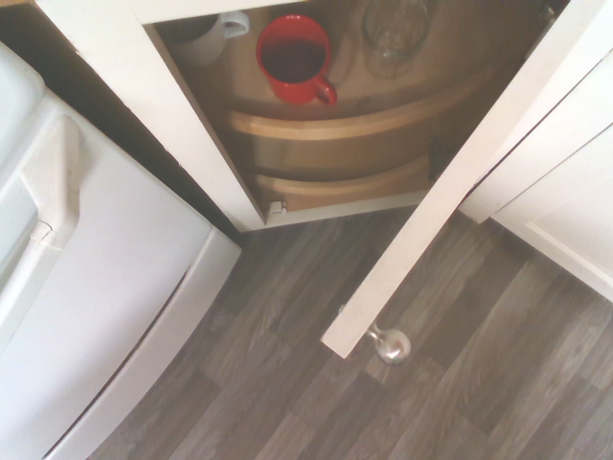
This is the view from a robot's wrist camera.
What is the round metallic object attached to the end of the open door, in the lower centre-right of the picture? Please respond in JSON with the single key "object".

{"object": "door knob"}

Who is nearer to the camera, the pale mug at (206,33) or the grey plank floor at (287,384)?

pale mug

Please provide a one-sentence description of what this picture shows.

The picture shows an open kitchen cabinet with drinkware on its curved-edged shelves, beside a white appliance and above a wood-look floor.

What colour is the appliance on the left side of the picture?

White

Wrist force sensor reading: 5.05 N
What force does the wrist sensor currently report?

5.05 N

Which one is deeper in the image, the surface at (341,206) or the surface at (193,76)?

surface at (341,206)

